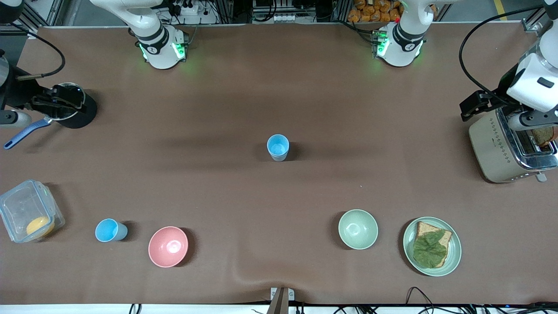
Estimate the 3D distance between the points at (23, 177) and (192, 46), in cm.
86.1
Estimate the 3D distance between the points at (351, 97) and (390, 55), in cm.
25.1
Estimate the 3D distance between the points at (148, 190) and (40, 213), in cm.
36.2
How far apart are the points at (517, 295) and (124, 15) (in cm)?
162.8
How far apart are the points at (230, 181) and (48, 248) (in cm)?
68.1
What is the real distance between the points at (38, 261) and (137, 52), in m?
0.910
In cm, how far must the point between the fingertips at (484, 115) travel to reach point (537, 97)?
21.4
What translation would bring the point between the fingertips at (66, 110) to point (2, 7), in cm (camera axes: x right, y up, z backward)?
10.1, 11.0, 26.5
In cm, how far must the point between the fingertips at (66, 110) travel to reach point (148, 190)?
46.7
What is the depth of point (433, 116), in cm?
117.6
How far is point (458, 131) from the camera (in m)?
1.152
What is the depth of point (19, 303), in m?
0.967
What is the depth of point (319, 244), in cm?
101.2
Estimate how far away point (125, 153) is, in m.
1.144
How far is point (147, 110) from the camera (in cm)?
121.0
